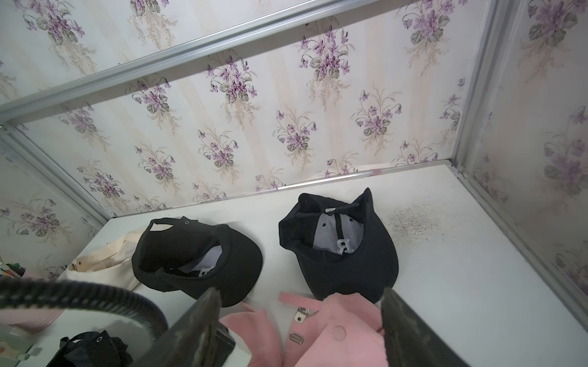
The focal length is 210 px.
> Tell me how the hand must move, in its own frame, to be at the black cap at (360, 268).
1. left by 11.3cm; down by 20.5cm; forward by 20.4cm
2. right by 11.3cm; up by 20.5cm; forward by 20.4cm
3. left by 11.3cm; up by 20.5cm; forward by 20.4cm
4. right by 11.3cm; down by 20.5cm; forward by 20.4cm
4. right by 11.3cm; down by 20.5cm; forward by 20.4cm
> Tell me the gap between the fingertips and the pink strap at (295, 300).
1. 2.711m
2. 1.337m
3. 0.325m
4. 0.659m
3. 0.325m
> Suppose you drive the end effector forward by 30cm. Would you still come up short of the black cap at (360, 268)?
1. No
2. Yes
1. No
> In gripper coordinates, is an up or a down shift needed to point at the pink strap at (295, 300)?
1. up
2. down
2. down
